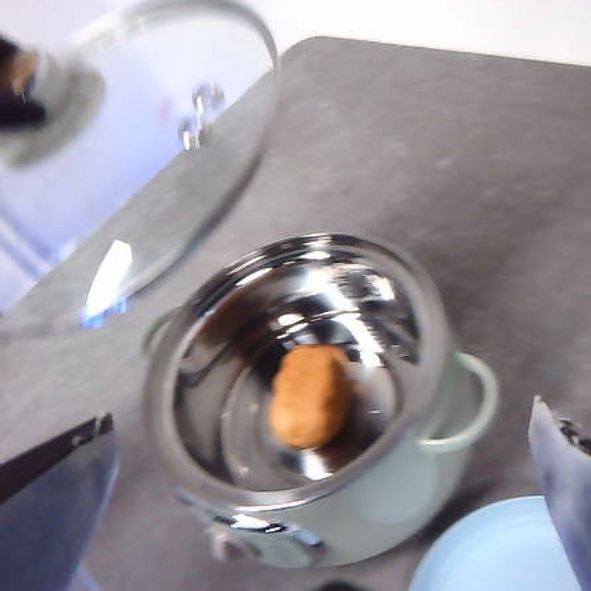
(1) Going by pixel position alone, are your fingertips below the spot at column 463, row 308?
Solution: yes
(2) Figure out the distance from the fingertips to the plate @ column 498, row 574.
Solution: approx. 35 cm
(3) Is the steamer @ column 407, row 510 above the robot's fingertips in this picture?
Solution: no
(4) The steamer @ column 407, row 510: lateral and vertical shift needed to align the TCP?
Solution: 5 cm right, 21 cm down
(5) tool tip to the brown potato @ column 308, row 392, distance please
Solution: approx. 32 cm
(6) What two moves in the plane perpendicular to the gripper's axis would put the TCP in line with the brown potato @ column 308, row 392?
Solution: 1 cm left, 15 cm down
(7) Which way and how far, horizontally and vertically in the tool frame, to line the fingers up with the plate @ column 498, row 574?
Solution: 12 cm right, 25 cm down
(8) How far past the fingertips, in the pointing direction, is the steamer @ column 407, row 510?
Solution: approx. 22 cm
